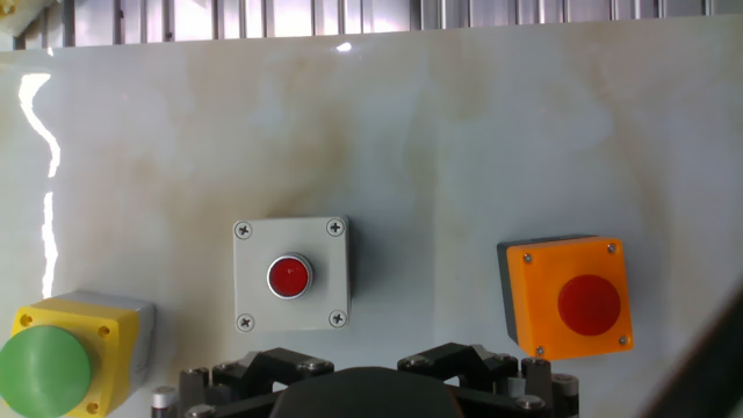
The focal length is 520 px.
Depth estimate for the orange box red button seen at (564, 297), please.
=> 34.3 cm
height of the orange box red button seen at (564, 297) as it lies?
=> 8.4 cm
